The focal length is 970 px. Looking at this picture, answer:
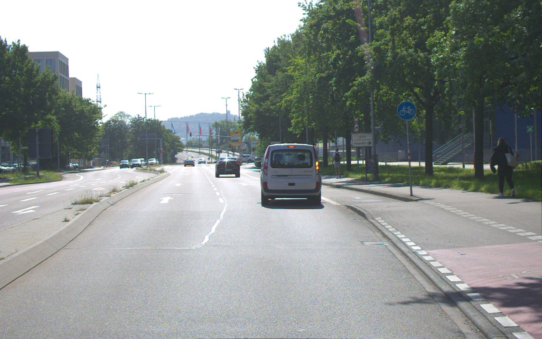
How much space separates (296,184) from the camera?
27273 mm

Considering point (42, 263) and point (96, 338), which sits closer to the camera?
point (96, 338)

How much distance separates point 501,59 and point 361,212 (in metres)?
16.9

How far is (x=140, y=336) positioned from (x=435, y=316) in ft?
9.15

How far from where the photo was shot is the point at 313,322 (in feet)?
28.3

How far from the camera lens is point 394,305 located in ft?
31.8

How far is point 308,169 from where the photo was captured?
27314 mm

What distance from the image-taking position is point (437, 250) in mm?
14508

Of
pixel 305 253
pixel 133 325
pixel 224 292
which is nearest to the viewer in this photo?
pixel 133 325

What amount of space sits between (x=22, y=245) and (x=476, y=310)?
291 inches

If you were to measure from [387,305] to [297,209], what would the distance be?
1612 cm

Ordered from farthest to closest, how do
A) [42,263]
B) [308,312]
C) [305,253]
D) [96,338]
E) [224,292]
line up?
1. [305,253]
2. [42,263]
3. [224,292]
4. [308,312]
5. [96,338]

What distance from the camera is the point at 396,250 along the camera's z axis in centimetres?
1515

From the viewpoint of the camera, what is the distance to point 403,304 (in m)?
9.69

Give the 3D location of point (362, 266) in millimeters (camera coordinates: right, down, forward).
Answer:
(1242, 1333, 12926)

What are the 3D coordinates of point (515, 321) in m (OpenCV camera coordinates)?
(2.16, 1.36, 8.52)

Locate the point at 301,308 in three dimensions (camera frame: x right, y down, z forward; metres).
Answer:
(0.31, 1.37, 9.35)

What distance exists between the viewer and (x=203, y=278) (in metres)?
11.7

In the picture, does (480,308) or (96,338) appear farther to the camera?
(480,308)

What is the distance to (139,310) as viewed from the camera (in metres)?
9.22

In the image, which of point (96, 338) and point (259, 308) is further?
point (259, 308)

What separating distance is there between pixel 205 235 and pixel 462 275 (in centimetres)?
673

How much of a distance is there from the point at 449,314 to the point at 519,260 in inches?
151
